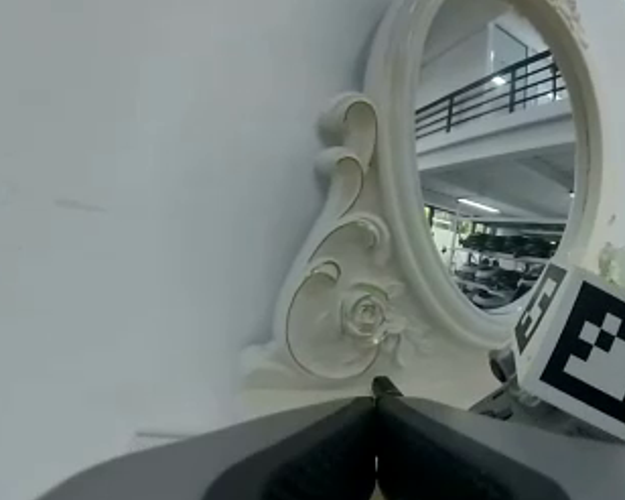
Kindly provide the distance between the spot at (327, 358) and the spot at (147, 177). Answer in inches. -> 11.0 inches.
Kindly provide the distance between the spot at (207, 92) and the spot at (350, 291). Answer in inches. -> 10.8 inches.
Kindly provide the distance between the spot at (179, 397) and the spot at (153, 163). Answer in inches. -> 10.7 inches.
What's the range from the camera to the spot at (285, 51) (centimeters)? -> 33.7 centimeters.
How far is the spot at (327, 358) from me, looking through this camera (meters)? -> 0.331 meters.
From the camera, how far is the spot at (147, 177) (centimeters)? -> 32.5 centimeters.
